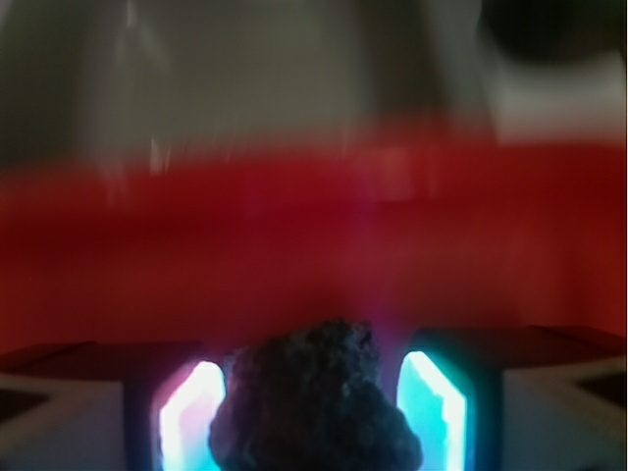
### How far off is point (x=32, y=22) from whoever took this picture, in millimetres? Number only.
121

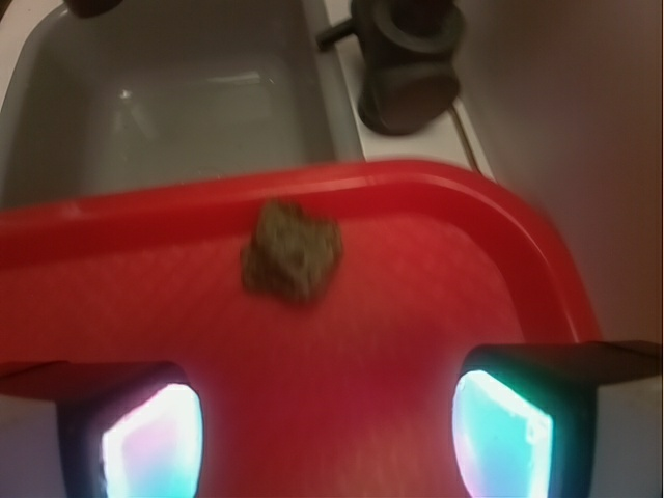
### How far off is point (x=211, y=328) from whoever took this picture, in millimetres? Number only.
124

